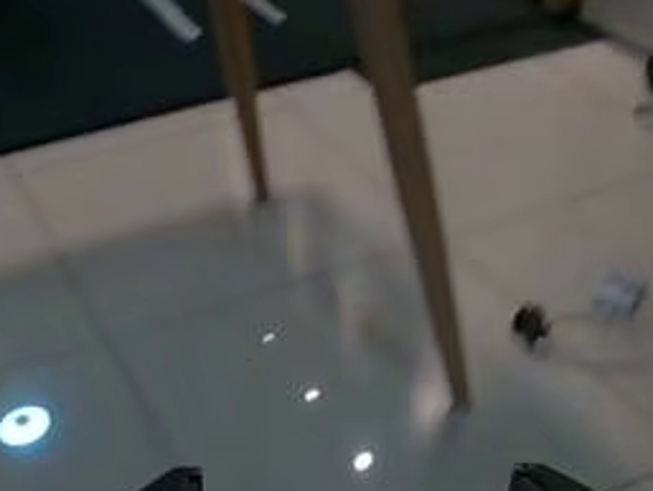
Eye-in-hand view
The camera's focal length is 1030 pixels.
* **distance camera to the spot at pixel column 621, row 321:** 139.4 cm
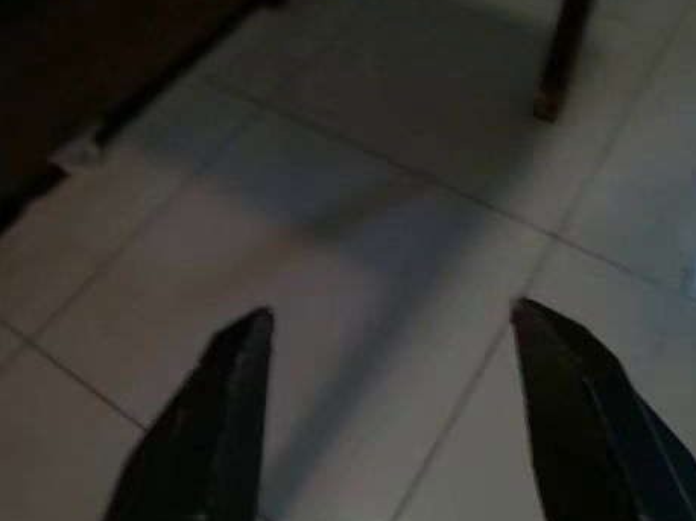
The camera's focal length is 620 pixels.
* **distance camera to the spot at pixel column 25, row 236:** 93.8 cm
